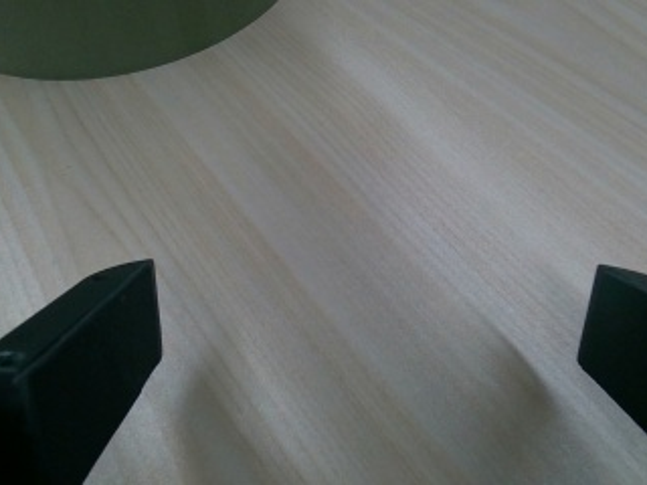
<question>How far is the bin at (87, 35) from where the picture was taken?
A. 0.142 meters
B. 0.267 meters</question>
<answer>A. 0.142 meters</answer>
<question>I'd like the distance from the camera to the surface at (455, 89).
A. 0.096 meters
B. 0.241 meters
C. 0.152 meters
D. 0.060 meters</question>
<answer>C. 0.152 meters</answer>
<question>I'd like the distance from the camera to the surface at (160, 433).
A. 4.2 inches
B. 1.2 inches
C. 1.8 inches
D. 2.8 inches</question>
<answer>A. 4.2 inches</answer>
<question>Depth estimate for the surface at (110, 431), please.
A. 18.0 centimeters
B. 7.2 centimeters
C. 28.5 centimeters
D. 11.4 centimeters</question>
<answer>B. 7.2 centimeters</answer>
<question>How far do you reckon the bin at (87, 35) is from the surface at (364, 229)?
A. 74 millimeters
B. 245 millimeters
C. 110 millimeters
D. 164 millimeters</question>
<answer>C. 110 millimeters</answer>
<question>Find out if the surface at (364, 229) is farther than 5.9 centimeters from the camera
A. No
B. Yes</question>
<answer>B. Yes</answer>
